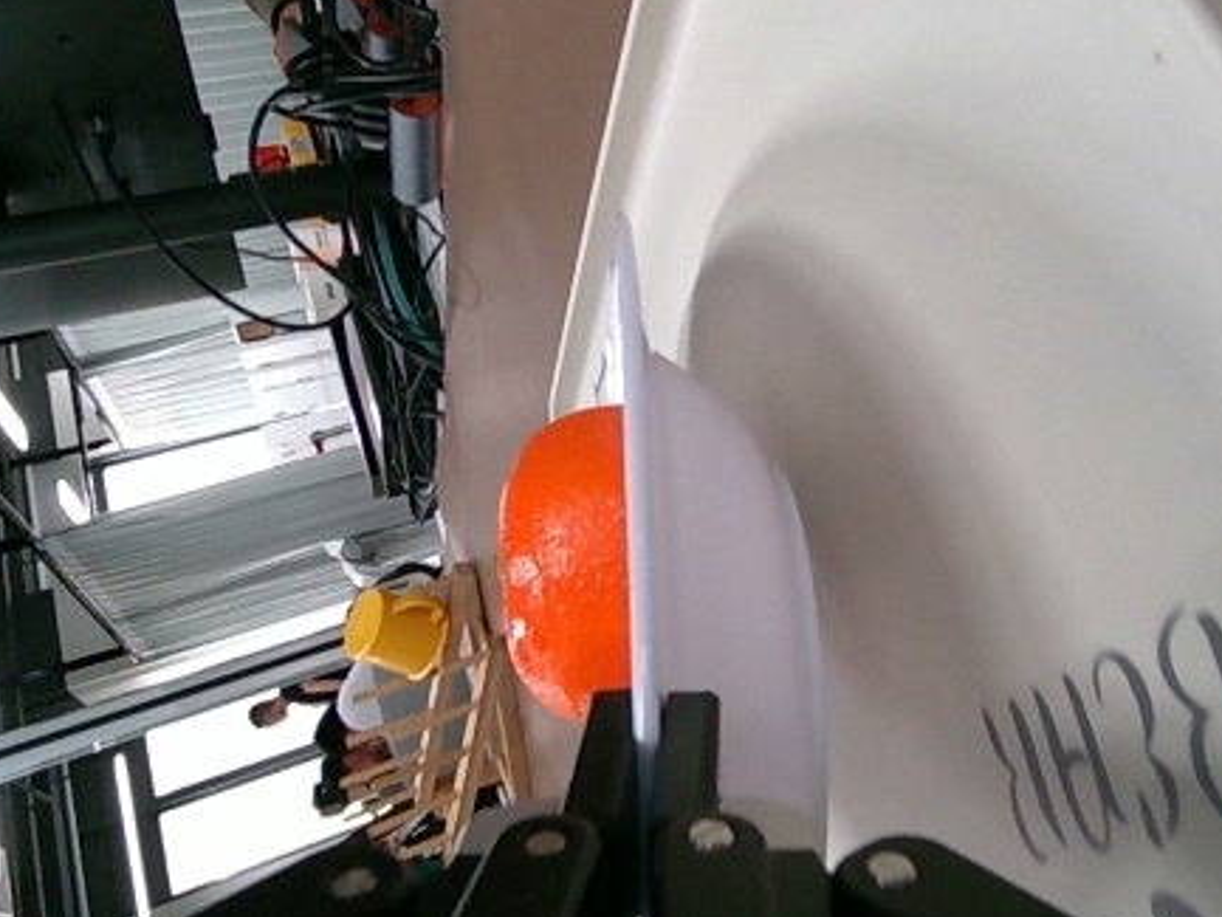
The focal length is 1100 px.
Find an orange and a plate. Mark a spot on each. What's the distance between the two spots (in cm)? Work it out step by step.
Orange: pixel (568, 557), depth ≈ 21.2 cm
Plate: pixel (737, 520), depth ≈ 18.1 cm
Difference in the image plane ≈ 3.5 cm
Depth difference = 21.2 - 18.1 = 3.1 cm
Total distance = √(difference in the image plane² + depth difference²) = √(3.5² + 3.1²) = 4.7 cm
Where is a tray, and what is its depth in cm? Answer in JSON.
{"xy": [1065, 376], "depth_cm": 17.1}
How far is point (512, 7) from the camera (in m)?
0.437
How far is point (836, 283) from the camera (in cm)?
23.3
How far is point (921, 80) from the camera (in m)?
0.187
